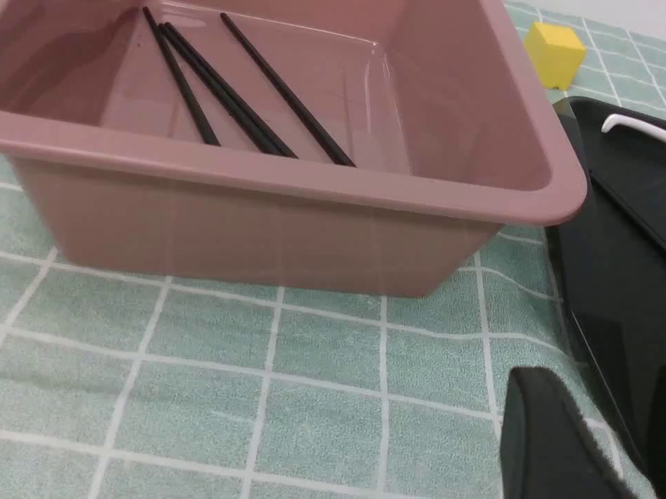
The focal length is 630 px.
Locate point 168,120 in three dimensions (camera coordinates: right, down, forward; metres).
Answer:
(-0.088, -0.069, 0.343)

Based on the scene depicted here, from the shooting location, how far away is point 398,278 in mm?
272

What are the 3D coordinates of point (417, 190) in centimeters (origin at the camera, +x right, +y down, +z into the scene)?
(2.8, -1.9, 20.6)

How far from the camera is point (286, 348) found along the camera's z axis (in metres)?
0.257

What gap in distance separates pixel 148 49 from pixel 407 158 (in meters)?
0.169

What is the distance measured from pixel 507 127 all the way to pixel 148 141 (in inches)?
6.40

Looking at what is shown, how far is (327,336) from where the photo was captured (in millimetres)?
266

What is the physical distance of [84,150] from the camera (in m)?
0.184

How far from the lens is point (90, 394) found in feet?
0.736

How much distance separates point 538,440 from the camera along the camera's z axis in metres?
0.088

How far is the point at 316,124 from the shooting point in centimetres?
36.6

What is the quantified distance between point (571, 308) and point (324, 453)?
5.20 inches

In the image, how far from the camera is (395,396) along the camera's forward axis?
0.253 m

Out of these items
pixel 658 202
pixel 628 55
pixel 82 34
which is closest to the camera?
pixel 82 34

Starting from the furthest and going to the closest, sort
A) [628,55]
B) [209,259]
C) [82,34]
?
[628,55] > [82,34] > [209,259]

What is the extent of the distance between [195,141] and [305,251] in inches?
4.80

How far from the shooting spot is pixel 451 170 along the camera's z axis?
12.77 inches

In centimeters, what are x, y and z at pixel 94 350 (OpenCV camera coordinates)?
(-8.8, 3.7, 23.7)

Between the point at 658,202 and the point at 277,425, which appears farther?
the point at 658,202

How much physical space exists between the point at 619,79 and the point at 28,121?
49.0cm

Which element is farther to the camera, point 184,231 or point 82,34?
point 82,34

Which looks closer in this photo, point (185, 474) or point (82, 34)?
point (185, 474)

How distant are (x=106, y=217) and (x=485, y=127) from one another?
176 mm
